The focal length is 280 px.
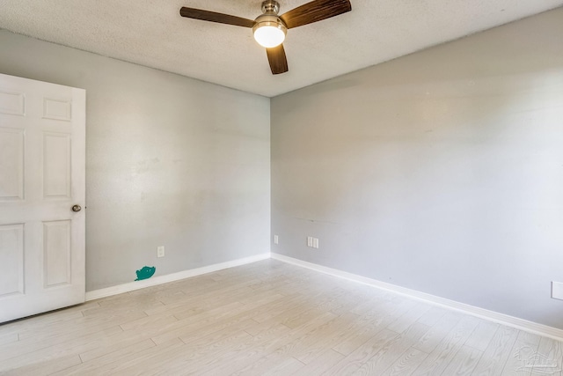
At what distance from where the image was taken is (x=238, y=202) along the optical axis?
153 inches

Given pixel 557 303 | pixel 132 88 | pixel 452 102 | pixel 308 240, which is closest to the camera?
pixel 557 303

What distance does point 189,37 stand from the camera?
2420 millimetres

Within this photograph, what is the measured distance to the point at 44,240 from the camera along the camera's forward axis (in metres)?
2.39

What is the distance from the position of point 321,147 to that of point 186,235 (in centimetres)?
201

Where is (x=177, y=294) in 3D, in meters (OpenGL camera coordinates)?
(-1.08, -1.10, -2.85)

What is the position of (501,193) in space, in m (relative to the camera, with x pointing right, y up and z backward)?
(1.80, -0.04, -2.26)

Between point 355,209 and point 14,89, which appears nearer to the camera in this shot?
point 14,89

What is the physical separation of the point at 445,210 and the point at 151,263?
309 cm

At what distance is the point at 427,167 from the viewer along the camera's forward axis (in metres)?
2.65

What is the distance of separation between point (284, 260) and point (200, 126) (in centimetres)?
219

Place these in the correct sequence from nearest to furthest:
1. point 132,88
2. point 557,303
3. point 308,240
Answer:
point 557,303
point 132,88
point 308,240

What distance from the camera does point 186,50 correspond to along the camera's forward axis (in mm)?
2666

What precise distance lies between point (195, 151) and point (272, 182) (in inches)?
50.1

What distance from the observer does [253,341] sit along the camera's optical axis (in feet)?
6.68

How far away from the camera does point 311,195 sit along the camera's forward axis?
3.68 meters

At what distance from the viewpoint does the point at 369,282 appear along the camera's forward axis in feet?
10.2

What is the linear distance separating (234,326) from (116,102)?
248cm

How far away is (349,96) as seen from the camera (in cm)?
325

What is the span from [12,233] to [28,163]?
59 cm

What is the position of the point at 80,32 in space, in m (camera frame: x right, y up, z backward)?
(-1.71, 1.32, -2.35)

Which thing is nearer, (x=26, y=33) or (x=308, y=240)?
(x=26, y=33)
